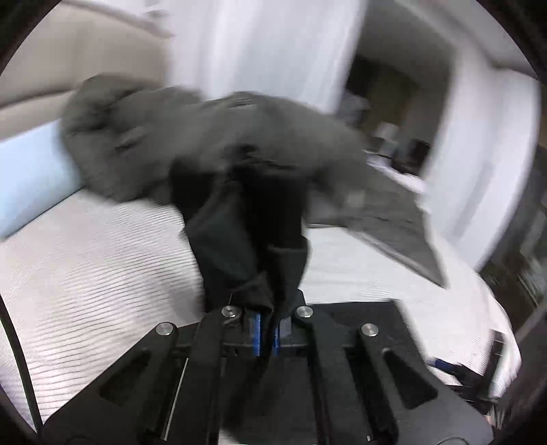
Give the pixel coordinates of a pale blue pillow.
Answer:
(31, 175)

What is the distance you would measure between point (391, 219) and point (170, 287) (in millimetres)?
890

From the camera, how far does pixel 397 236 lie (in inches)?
28.94

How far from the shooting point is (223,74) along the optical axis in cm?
143.6

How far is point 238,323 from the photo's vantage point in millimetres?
83

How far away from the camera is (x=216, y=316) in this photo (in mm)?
81

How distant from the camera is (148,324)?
256 millimetres

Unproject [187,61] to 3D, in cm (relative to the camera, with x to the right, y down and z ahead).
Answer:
(-72.8, -137.6, 138.3)

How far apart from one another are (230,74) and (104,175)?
147.4 centimetres

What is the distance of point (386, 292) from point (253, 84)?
1.708 meters

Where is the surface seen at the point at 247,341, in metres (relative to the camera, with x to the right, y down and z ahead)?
(-0.009, 0.050, 0.074)

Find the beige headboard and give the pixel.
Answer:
[68, 79]

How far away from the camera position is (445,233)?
1.539m

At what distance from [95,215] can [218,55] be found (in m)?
1.662

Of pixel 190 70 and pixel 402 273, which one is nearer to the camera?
pixel 402 273

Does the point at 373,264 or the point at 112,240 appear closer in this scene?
the point at 112,240

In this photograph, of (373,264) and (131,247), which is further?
(373,264)

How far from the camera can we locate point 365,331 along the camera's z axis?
6.9 centimetres

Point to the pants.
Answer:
(246, 236)

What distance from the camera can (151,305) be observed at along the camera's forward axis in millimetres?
288
